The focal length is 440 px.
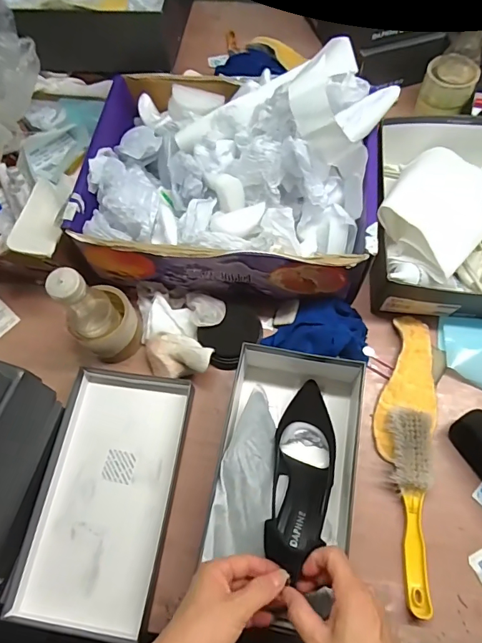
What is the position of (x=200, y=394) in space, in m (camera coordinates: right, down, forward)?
(-0.057, 0.104, 0.619)

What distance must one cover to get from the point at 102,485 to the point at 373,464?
0.356 m

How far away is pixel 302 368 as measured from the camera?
0.615m

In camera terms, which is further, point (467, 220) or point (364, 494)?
point (467, 220)

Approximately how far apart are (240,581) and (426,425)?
297 millimetres

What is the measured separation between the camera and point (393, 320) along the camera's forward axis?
0.645 meters

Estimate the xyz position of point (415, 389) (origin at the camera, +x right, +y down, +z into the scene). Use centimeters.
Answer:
(23.8, 9.3, 59.7)

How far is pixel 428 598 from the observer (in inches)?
19.77

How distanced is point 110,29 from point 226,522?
2.482 feet

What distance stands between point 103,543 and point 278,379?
12.14 inches

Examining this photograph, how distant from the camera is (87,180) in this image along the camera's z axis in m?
0.605

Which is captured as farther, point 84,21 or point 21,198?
point 84,21

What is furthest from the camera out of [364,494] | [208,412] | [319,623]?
[208,412]

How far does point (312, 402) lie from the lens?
1.936 ft

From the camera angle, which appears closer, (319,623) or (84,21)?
(319,623)

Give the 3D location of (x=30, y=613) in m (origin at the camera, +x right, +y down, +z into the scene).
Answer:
(-0.245, 0.340, 0.508)

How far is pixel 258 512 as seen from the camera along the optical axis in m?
0.489

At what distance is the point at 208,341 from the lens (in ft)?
2.077

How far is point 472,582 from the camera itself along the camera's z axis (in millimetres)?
512

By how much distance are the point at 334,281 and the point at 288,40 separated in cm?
64.0

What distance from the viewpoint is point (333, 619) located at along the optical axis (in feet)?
1.186

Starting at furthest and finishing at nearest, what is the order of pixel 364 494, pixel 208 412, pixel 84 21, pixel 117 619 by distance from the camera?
1. pixel 84 21
2. pixel 208 412
3. pixel 364 494
4. pixel 117 619

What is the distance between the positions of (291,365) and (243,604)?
31.5 cm
